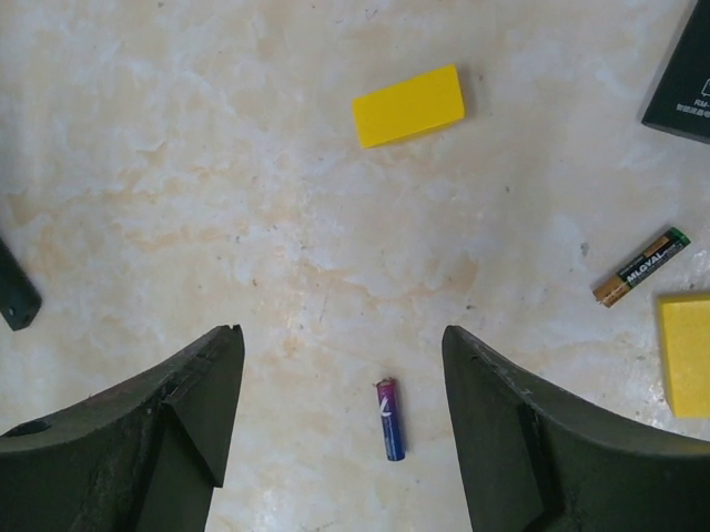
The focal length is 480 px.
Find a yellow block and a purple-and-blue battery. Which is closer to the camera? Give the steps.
Yellow block: pixel (412, 108), depth ≈ 22.8 cm
Purple-and-blue battery: pixel (385, 387), depth ≈ 26.0 cm
Depths: 22.8 < 26.0
Closer: yellow block
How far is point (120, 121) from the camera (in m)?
0.324
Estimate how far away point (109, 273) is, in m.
0.347
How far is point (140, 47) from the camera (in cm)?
30.9
